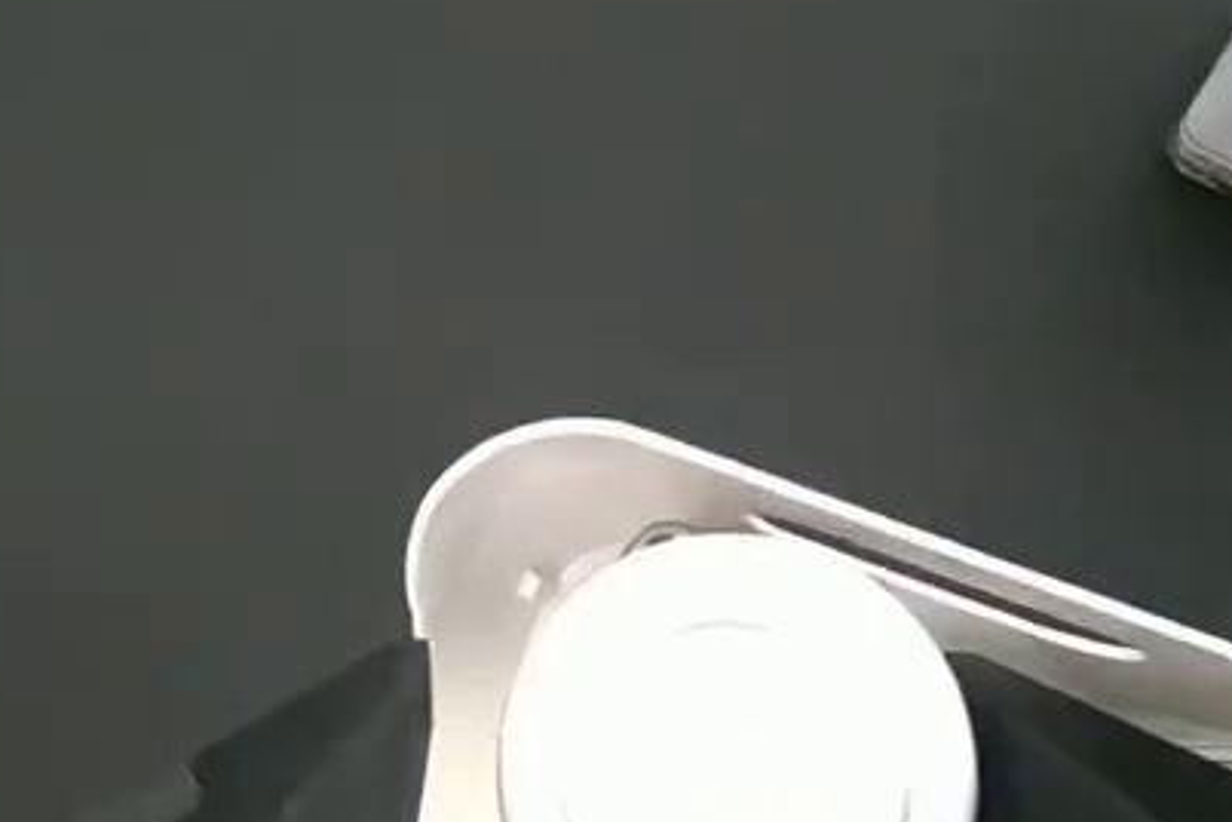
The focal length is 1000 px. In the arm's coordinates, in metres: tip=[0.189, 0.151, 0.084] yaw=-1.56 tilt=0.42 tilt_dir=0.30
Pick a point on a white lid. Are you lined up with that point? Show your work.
White lid: at (737, 743)
Where the gripper would land: (690, 680)
Gap right in the picture ~ 0.005 m
Gap up in the picture ~ -0.003 m
Picture right, in the arm's axes = (cos(yaw), sin(yaw)) = (cos(-1.56), sin(-1.56)) = (0.011, -1.000)
Picture up, in the arm's axes = (-sin(yaw), cos(yaw)) = (1.000, 0.011)
Move = gap right * picture right + gap up * picture up = 0.005 * (0.011, -1.000) + (-0.003) * (1.000, 0.011) = (-0.003, -0.005) m
Target = tip + move = (0.189, 0.151) + (-0.003, -0.005) = (0.186, 0.146) m
Distance to move = sqrt((-0.003)**2 + (-0.005)**2) = 0.006 m
Lined up (within 0.02 m)? 0.006 < 0.02, so yes
